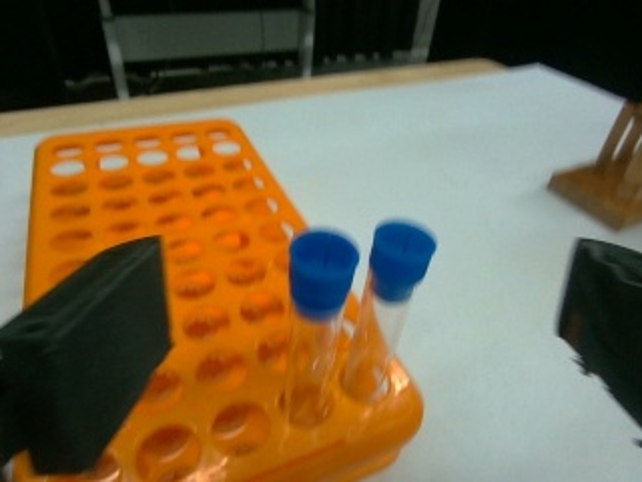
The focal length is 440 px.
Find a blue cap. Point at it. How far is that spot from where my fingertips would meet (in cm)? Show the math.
Where the fingertips would meet: at (360, 271), depth ≈ 11.4 cm
Blue cap: at (404, 242), depth ≈ 11.7 cm
Forward = object depth − fingertip depth = 11.7 − 11.4 = 0.3 cm
Right of the fingertips ≈ 1.2 cm
Down from the fingertips ≈ -0.7 cm
Distance = √(forward² + right² + down²) = √(0.3² + 1.2² + (-0.7)²) = 1.4 cm
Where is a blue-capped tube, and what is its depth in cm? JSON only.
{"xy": [324, 254], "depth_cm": 10.4}
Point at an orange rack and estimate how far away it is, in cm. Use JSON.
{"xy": [173, 181], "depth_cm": 24.3}
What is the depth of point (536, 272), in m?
0.28
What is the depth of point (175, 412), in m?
0.14
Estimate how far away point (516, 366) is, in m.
0.23
